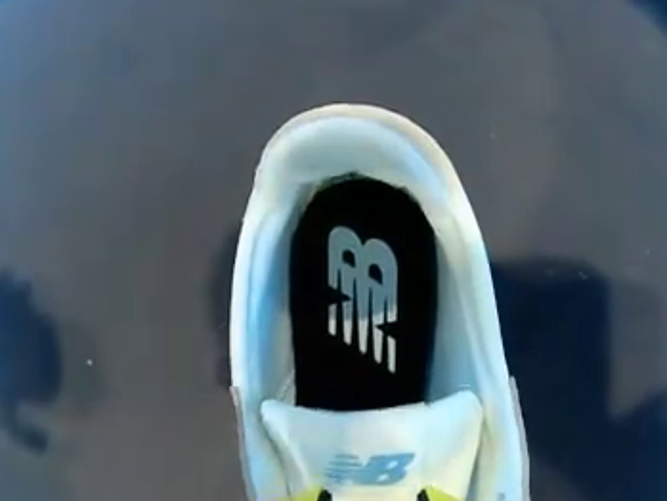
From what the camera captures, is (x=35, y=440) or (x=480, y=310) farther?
(x=35, y=440)

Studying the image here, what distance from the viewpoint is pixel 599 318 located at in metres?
0.19

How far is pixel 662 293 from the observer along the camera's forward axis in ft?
0.61

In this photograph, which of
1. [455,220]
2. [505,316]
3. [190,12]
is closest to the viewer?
[455,220]

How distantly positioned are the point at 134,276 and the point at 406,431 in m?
0.19

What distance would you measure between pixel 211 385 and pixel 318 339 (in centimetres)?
8.7

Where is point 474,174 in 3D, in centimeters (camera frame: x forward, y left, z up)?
(20.6, -7.4, 4.3)

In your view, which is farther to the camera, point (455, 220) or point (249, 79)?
point (249, 79)

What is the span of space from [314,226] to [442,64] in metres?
0.13

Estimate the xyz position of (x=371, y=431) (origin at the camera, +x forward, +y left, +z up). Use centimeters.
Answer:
(10.4, -1.0, -5.0)

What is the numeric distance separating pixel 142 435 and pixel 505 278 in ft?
0.77

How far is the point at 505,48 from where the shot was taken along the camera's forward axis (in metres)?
0.21

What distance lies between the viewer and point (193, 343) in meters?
0.22

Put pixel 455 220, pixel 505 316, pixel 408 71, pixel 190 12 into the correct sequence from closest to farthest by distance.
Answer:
1. pixel 455 220
2. pixel 505 316
3. pixel 408 71
4. pixel 190 12

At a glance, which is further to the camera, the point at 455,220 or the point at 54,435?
the point at 54,435

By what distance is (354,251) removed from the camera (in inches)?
6.44

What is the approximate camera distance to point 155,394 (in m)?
0.22

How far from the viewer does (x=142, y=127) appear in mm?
235

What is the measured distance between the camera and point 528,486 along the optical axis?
0.18m

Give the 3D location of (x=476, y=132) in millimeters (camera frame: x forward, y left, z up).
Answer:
(209, -77, 68)

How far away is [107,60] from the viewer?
0.813 ft

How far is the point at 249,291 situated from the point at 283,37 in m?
0.18

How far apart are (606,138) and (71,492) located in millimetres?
442
